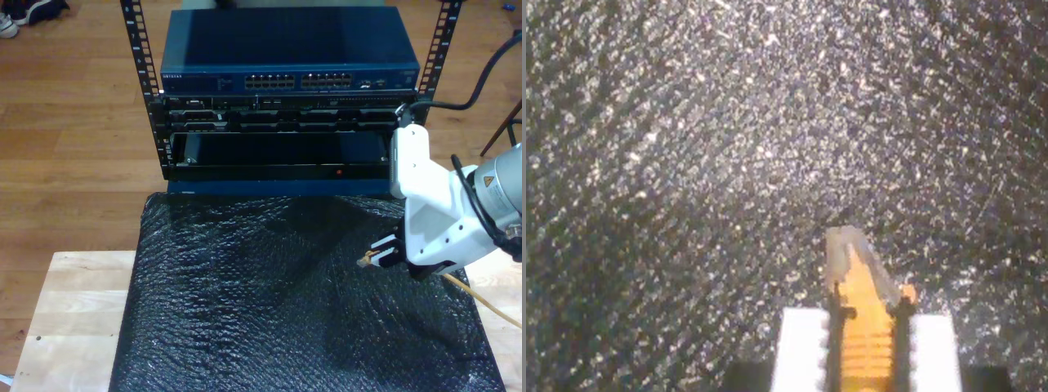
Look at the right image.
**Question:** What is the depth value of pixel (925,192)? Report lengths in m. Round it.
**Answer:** 0.32 m.

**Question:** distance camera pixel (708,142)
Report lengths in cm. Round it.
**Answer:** 32 cm.

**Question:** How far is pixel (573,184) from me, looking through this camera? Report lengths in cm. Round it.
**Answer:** 32 cm.

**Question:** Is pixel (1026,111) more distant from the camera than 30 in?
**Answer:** Nope.

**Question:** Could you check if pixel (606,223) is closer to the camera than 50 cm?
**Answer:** Yep.

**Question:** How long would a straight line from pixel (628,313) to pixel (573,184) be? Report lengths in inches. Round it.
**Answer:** 2 in.

